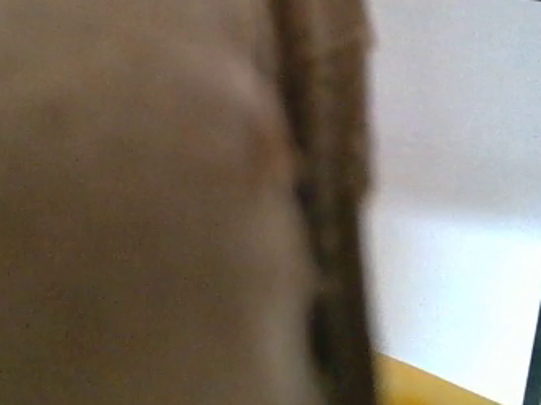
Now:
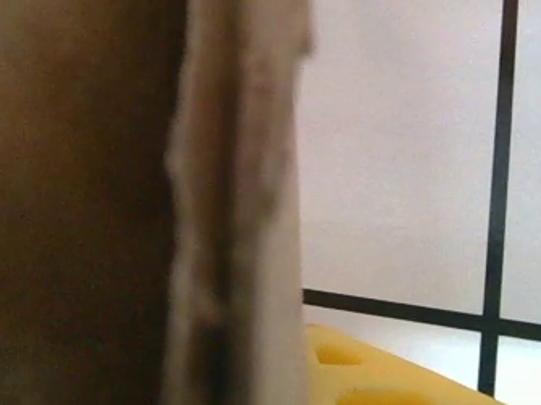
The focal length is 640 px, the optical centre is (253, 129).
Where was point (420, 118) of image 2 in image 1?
[474, 188]
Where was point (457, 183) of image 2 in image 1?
[508, 266]
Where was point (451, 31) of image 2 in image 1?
[519, 89]
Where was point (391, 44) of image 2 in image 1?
[449, 97]
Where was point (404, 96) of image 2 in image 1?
[459, 160]
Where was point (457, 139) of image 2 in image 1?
[514, 217]
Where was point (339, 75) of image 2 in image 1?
[387, 127]
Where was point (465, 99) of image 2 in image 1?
[527, 172]
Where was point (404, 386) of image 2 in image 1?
on the gripper
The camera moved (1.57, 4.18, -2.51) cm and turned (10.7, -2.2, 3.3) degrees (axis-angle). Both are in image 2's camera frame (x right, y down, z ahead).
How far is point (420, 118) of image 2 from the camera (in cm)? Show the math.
Same point in image 1: (474, 188)
Lens distortion: small
Without the rotation = (474, 188) rotated by (-10.7, 2.2, -3.3) degrees = (517, 299)
Shift in y = 299 - 118 = 181 px
Pixels from centre = 299 - 129 = 170 px
Depth = (focal length * move down - pixels from centre * move ahead) / shift = (640 * 4.18 - 170 * (-2.51)) / 181 = (2675.2 - (-426.7)) / 181 = 3101.9 / 181 = 17.1 cm
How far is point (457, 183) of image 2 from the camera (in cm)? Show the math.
Same point in image 1: (508, 266)
Lens distortion: small
Without the rotation = (508, 266) rotated by (-10.7, 2.2, -3.3) degrees = (565, 384)
Shift in y = 384 - 183 = 201 px
Pixels from centre = 384 - 129 = 255 px
Depth = (focal length * move down - pixels from centre * move ahead) / shift = (640 * 4.18 - 255 * (-2.51)) / 201 = (2675.2 - (-640.05)) / 201 = 3315.25 / 201 = 16.5 cm
